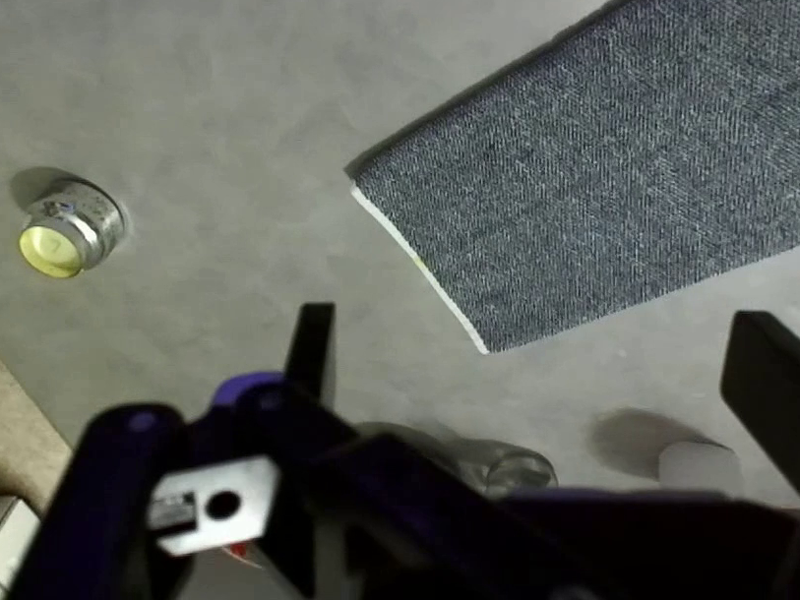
(1) Taking min over x of the image's centre point and the round silvery jar, which would be picked, the centre or the object?
Solution: The object
(2) If this photo were printed as a transparency, would the round silvery jar appear on the right or left when viewed face-down?
Solution: Right
